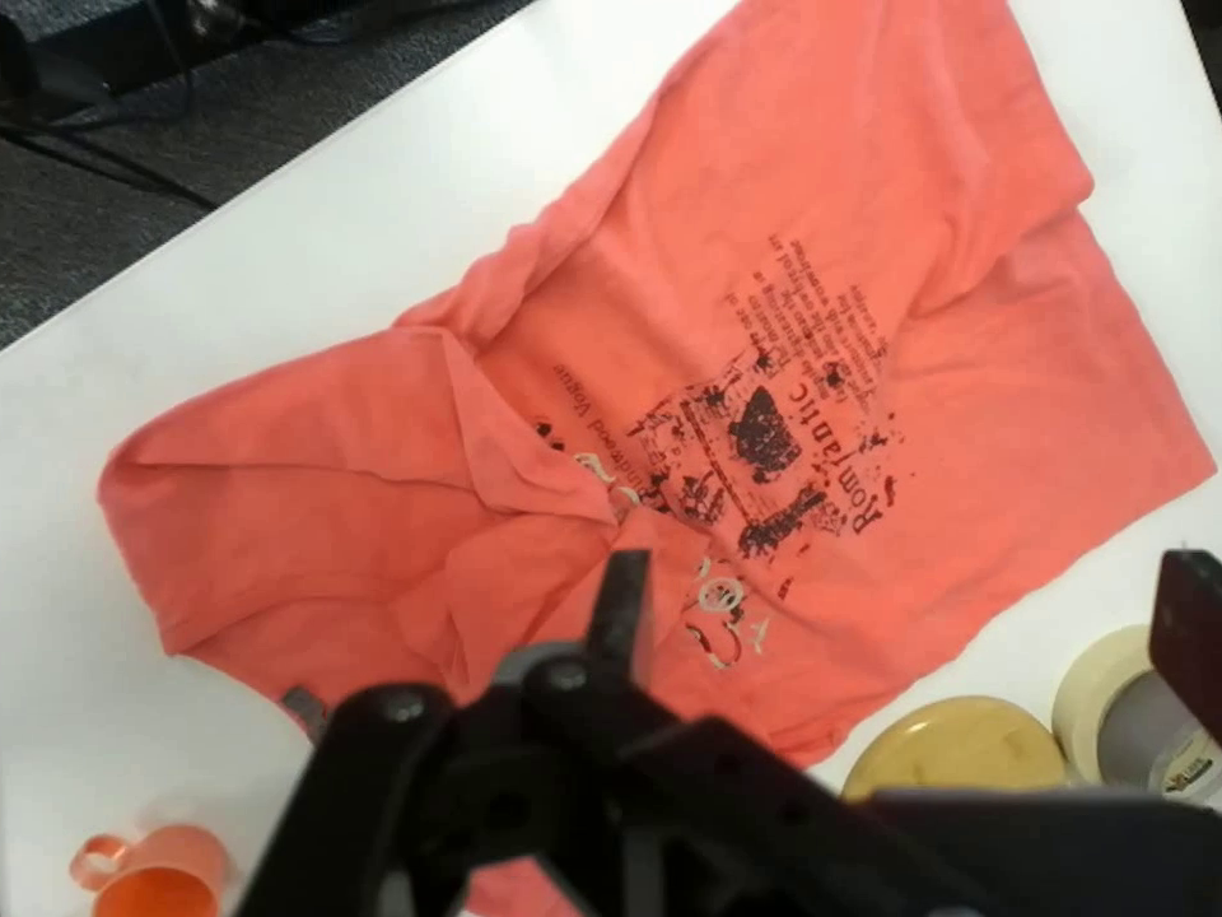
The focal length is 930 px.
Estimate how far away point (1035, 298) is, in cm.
53.3
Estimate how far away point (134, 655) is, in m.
0.475
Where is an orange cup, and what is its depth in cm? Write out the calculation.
Position in the image: (157, 876)
Edges: (70, 871), (225, 871)
Apparent size = 225 - 70 = 155 px
True size ≈ 8.6 cm
Distance from the camera = focal length · true size / apparent size = 930 · 8.6 / 155 = 51.6 cm
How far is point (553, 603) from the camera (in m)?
0.507
